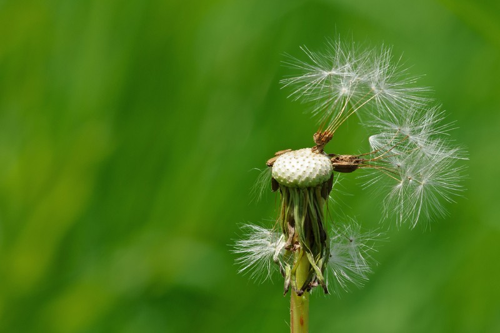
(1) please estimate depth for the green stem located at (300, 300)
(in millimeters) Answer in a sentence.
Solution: The green stem located at (300, 300) has a depth from the camera of 156 millimeters.
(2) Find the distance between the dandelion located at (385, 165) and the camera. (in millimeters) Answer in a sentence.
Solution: The range from the camera to the dandelion located at (385, 165) is 172 millimeters.
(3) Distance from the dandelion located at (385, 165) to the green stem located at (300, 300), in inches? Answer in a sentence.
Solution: The estimated distance from the dandelion located at (385, 165) to the green stem located at (300, 300) is 1.1 inches.
